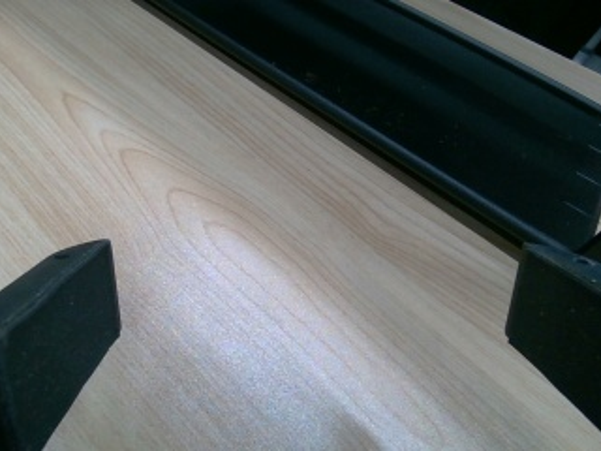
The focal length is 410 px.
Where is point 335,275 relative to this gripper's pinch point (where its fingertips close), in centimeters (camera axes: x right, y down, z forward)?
(1.5, 1.8, 9.1)

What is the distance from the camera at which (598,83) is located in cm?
51.9

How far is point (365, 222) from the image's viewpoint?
0.772 feet

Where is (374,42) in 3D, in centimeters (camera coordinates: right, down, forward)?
(6.9, -17.1, 38.4)

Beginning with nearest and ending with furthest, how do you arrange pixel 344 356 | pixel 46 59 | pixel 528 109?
1. pixel 344 356
2. pixel 46 59
3. pixel 528 109

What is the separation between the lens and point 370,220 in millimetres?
238

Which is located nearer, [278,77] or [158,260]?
[158,260]

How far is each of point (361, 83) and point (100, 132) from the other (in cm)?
19.2

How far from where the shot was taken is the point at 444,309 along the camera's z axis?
20.9cm

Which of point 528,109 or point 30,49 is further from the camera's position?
point 528,109

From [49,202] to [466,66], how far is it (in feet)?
1.259

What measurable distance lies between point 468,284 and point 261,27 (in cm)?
25.8

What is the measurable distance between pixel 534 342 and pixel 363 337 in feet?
0.329

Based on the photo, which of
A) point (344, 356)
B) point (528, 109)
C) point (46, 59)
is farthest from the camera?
point (528, 109)

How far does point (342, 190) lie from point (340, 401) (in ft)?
0.414

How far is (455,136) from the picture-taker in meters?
0.298

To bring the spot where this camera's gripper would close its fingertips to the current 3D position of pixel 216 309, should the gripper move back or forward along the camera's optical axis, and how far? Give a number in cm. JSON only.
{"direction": "forward", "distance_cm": 6.0}

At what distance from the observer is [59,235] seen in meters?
0.175

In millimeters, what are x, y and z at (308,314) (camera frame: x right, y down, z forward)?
(4, 40, 184)

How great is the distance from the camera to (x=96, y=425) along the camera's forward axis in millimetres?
131

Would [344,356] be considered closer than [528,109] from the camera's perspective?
Yes

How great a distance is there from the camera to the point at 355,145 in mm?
283

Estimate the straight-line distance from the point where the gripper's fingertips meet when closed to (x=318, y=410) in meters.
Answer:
0.078

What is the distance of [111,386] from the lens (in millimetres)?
141

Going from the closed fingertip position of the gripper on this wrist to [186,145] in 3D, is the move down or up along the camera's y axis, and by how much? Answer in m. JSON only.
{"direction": "up", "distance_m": 0.054}

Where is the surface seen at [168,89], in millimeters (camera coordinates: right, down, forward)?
(-90, -93, 273)
